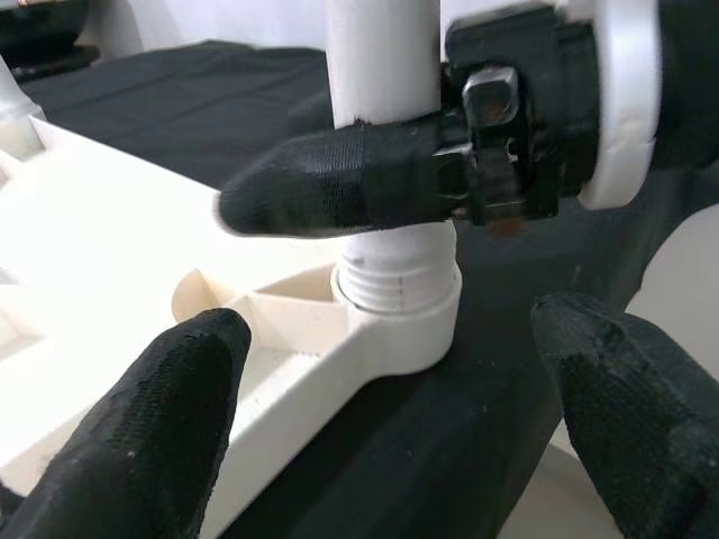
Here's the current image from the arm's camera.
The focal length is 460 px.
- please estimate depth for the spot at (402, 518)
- 18.8 centimeters
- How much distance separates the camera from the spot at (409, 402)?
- 22.3 centimeters
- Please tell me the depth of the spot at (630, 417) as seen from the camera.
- 6.8 centimeters
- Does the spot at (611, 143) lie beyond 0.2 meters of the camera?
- nope
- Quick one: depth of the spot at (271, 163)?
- 13.0 centimeters
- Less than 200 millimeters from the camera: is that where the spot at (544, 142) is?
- yep
